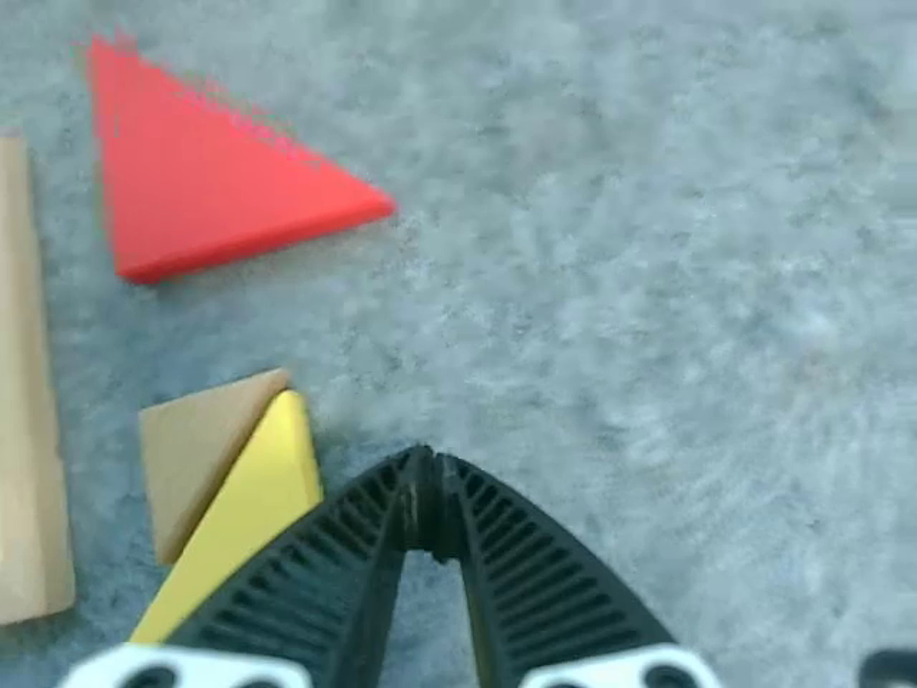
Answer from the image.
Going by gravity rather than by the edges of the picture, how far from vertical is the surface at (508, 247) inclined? 90°
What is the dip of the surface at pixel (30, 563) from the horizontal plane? 3°
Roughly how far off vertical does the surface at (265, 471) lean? 85°
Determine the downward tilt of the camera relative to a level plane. 76°
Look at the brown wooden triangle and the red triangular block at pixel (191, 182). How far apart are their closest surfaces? 28 millimetres
